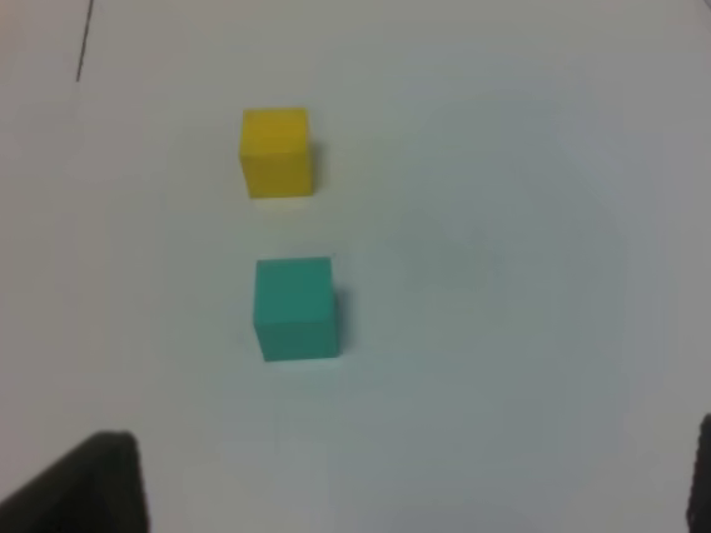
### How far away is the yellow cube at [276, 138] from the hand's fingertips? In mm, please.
358 mm.

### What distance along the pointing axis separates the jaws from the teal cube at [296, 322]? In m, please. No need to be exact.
0.24 m.

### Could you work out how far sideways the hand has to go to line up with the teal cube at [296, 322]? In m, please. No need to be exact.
Left 0.04 m.

